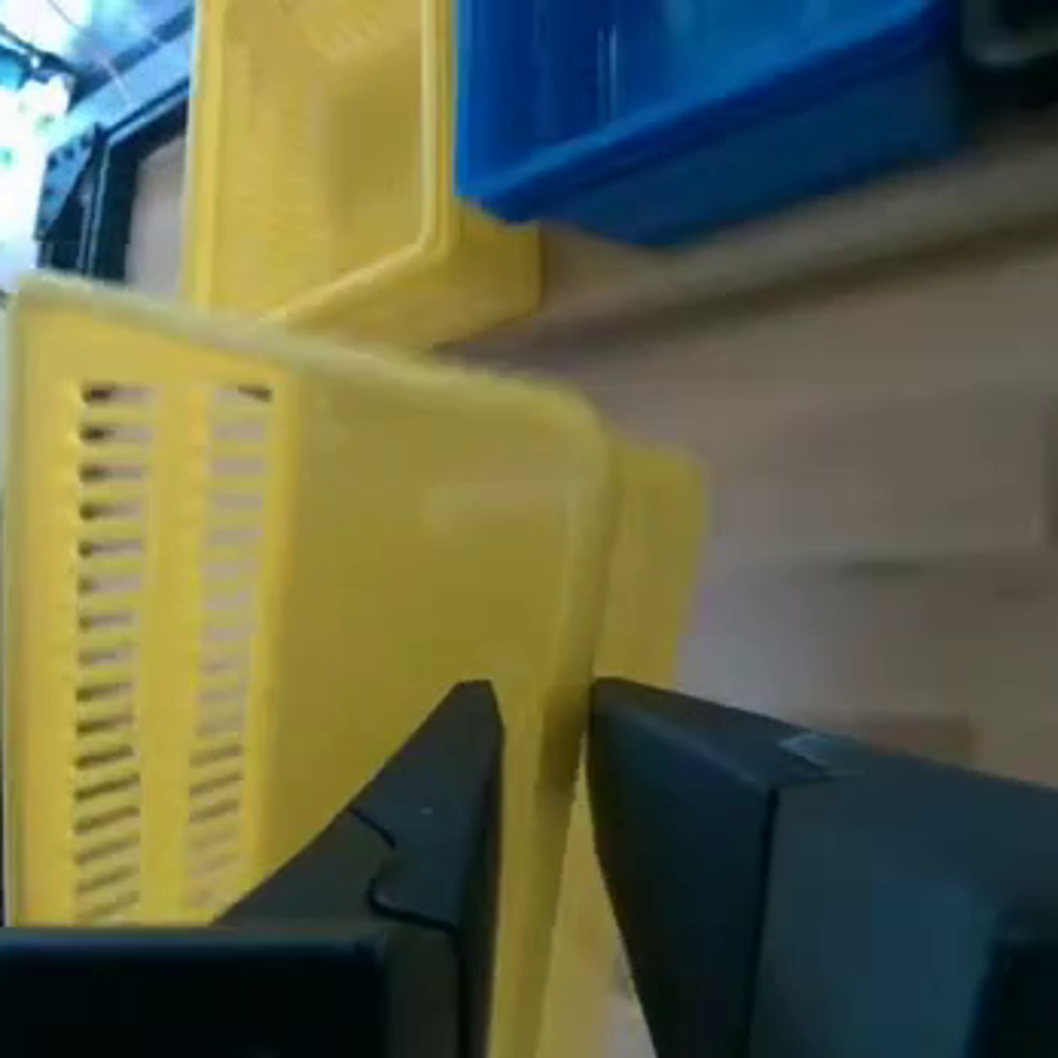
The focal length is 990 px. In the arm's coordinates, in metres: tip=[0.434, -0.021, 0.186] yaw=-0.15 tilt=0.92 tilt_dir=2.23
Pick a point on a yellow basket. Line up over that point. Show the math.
Yellow basket: pixel (300, 89)
Going straight down, the gripper lands at: (1032, 756)
Offset right in the picture ≈ -0.233 m
Offset up in the picture ≈ 0.281 m
Picture right, in the arm's axes = (cos(yaw), sin(yaw)) = (cos(-0.15), sin(-0.15)) = (0.989, -0.149)
Picture up, in the arm's axes = (-sin(yaw), cos(yaw)) = (0.149, 0.989)
Move = offset right × picture right + offset up × picture up = -0.233 × (0.989, -0.149) + 0.281 × (0.149, 0.989) = (-0.189, 0.313) m
Goal = tip + move = (0.434, -0.021) + (-0.189, 0.313) = (0.245, 0.292) m
Distance to move = √((-0.189)² + 0.313²) = 0.366 m
Lined up before the move (within 0.02 m)? 0.366 ≥ 0.02, so no
